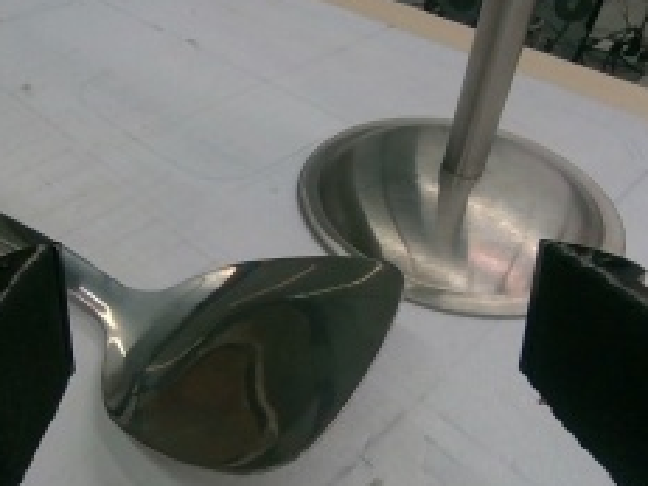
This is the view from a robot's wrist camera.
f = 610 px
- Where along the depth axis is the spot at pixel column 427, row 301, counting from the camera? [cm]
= 24.8
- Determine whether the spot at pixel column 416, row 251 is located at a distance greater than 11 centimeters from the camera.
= Yes.
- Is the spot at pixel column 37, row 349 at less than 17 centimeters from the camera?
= Yes.
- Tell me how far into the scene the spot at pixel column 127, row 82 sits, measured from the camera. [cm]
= 36.8
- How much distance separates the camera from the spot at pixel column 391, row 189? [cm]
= 29.4
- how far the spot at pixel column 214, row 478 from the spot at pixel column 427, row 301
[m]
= 0.110
